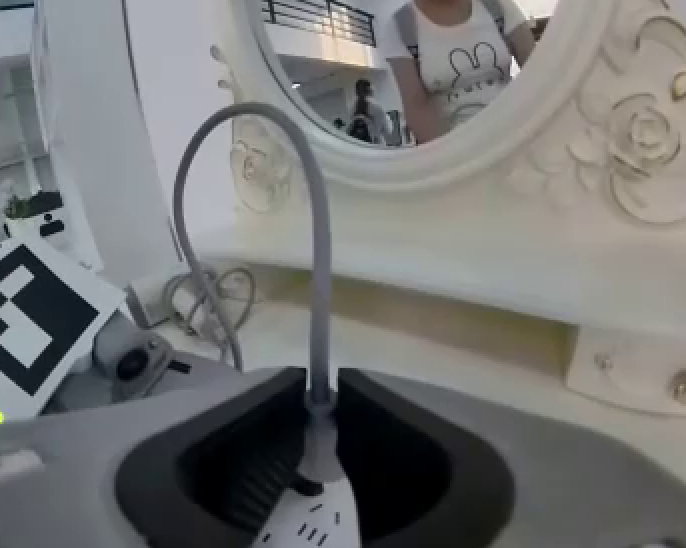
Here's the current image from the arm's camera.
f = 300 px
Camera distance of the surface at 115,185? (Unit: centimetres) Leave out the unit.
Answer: 74.4
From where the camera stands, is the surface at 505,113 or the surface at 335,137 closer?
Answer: surface at 505,113
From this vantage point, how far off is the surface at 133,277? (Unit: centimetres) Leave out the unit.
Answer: 83.8
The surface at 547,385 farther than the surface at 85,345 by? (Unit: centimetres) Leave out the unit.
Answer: 12.3
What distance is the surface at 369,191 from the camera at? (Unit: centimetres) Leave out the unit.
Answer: 37.2
